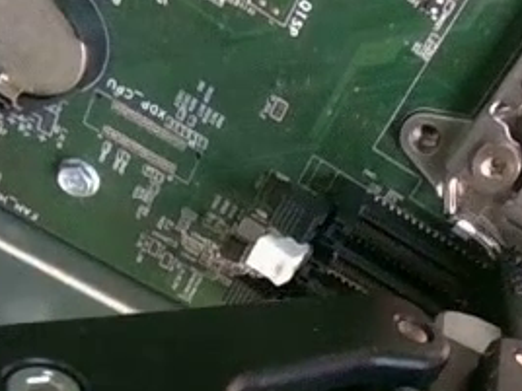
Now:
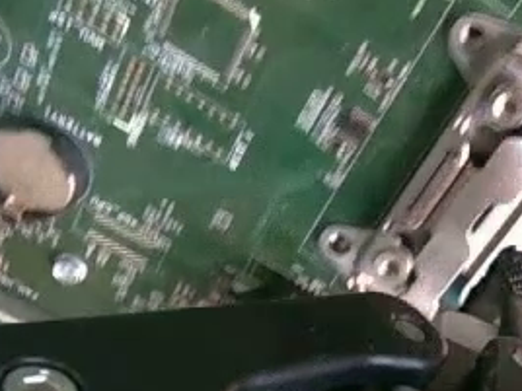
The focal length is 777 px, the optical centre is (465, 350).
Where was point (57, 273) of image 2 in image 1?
[63, 183]
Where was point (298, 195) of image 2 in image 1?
[377, 71]
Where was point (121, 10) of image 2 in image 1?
out of view
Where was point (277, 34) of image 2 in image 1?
out of view
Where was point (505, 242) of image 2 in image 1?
out of view
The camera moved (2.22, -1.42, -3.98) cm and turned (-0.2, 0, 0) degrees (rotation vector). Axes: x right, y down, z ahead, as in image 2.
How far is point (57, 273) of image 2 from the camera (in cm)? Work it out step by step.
Match in image 1: (63, 183)
Lens distortion: too large to triangulate
Depth ~ 19.0 cm
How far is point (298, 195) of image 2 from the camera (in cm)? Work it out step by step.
Match in image 1: (377, 71)
Lens distortion: small
Corrected for the turn = (377, 71) rotated by (0.2, 0, 0) degrees = (377, 68)
Shift in y = 68 - 195 = -127 px
Pixels from centre = 68 - 350 = -282 px
Depth = (focal length * move down - pixels from centre * move ahead) / shift = (777 * (-1.42) - (-282) * (-3.98)) / (-127) = (-1103.34 - 1122.36) / (-127) = -2225.7 / (-127) = 17.5 cm
